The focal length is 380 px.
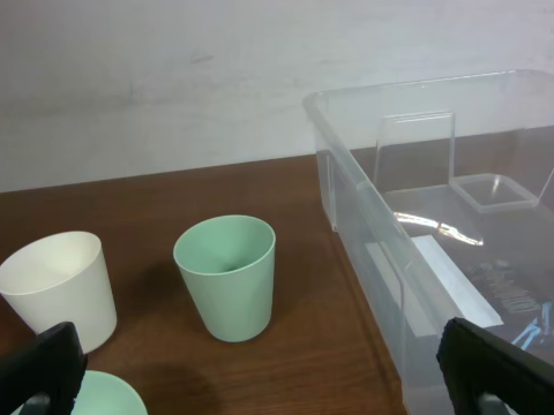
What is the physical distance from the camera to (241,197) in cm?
52.7

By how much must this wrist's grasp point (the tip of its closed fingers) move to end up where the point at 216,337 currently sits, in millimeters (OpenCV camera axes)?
(-46, 74, 214)

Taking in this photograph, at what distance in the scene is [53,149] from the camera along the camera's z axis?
59.3 cm

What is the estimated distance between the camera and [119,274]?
0.399 meters

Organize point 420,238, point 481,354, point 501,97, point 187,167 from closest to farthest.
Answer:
point 481,354 → point 420,238 → point 501,97 → point 187,167

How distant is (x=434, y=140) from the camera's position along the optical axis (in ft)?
1.560

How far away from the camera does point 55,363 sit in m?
0.081

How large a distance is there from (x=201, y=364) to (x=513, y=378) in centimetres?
26.2

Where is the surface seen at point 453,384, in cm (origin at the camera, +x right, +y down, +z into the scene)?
(4.3, 4.3, 9.1)

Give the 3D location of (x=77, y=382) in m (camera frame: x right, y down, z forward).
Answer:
(-0.050, 0.044, 0.092)

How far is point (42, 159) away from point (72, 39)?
201 mm

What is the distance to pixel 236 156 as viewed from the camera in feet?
2.061

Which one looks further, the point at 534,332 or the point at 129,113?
the point at 129,113

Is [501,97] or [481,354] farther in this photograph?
[501,97]

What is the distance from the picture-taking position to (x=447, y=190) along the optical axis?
1.600 feet

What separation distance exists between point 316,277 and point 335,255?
0.040m

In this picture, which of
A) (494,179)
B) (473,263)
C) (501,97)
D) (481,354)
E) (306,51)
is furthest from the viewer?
(306,51)

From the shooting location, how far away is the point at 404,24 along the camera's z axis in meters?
0.557

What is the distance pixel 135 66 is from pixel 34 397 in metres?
0.556

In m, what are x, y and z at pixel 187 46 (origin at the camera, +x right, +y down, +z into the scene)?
(-0.131, -0.235, 0.542)

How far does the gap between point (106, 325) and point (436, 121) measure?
0.425 metres

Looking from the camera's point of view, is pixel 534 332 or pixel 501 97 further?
pixel 501 97

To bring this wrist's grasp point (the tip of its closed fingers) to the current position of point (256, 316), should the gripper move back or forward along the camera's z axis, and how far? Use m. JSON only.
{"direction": "forward", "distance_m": 0.201}

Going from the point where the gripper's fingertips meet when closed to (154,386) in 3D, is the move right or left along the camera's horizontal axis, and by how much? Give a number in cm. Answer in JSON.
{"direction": "left", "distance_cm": 8.9}

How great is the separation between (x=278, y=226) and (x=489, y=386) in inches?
14.92

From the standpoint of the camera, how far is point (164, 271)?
39.8 cm

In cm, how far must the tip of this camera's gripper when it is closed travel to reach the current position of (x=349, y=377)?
20.8
